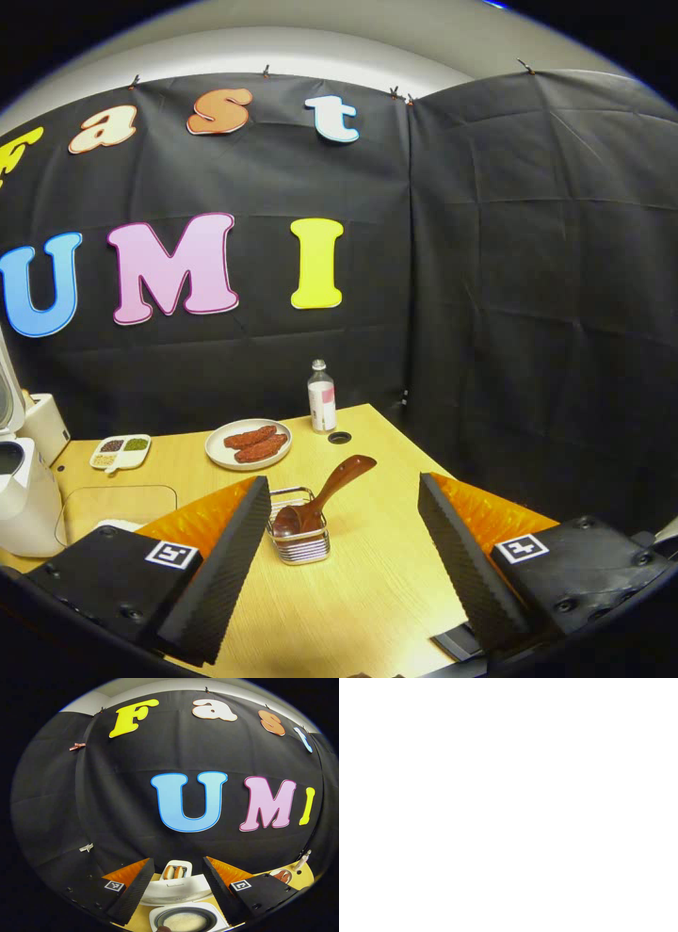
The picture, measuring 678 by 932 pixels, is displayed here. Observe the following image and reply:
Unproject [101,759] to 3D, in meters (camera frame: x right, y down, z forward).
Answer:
(-0.375, -0.284, 0.495)

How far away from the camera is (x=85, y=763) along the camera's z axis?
49.1cm

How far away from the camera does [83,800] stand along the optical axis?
52.4 centimetres

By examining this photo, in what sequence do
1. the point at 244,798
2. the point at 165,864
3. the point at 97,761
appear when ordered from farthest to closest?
the point at 165,864
the point at 97,761
the point at 244,798

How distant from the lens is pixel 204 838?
51.3cm

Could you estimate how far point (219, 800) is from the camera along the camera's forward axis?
18.27 inches

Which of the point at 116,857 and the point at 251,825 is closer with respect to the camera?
the point at 251,825

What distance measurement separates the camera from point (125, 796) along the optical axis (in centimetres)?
54.2

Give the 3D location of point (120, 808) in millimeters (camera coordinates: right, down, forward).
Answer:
(-253, 20, 550)

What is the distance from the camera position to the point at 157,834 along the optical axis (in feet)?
1.831

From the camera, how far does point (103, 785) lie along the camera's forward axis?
52.7 cm

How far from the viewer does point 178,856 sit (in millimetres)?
558

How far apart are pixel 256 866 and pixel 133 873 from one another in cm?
79.8

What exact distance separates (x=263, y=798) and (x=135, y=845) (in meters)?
0.732

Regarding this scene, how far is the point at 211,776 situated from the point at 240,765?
15.6cm

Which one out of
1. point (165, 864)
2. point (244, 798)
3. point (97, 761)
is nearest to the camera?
point (244, 798)

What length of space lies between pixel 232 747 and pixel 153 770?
38.8cm

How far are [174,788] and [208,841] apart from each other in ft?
1.091

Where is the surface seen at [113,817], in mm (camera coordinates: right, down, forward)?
(-310, 71, 564)

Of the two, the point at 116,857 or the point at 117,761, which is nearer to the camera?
the point at 117,761

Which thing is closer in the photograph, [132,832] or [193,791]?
[193,791]

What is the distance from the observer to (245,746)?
367mm

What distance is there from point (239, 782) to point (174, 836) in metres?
0.425
